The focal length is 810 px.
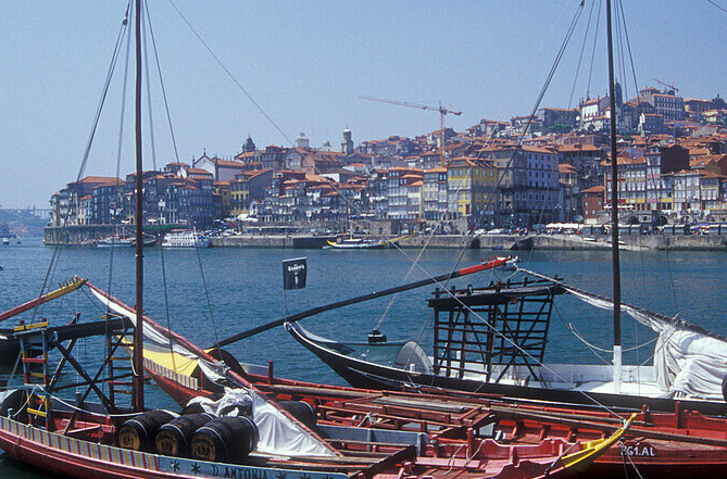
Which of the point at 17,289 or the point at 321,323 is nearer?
the point at 321,323

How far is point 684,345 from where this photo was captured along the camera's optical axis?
14095mm

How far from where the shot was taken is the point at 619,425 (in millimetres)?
12003

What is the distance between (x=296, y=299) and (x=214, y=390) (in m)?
28.6

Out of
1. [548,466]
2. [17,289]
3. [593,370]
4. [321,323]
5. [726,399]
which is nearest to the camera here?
[548,466]

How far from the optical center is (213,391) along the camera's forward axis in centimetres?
1553

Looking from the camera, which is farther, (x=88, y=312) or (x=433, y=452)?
(x=88, y=312)

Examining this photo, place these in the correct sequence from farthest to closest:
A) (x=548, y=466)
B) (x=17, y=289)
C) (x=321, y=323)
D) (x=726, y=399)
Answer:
(x=17, y=289)
(x=321, y=323)
(x=726, y=399)
(x=548, y=466)

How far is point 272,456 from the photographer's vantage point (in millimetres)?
11775

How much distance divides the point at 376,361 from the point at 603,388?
10.3 meters

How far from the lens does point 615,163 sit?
1641cm

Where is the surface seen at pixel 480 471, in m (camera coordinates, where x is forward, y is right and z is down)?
(10.53, 1.54, 3.06)

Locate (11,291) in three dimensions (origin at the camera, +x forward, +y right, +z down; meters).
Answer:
(53.93, -22.36, 3.37)

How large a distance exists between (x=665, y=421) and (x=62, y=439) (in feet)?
31.2

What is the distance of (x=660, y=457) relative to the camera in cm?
1082

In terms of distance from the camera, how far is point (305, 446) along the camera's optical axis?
11684 millimetres

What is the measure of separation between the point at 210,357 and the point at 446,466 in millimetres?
7215

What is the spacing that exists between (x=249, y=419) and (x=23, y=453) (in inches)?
164

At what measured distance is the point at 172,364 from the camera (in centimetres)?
1775

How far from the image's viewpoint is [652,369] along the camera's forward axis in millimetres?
15745

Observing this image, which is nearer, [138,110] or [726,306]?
[138,110]

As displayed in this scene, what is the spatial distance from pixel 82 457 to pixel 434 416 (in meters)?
5.48

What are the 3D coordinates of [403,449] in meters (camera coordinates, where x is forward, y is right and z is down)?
(11.07, 0.55, 2.87)
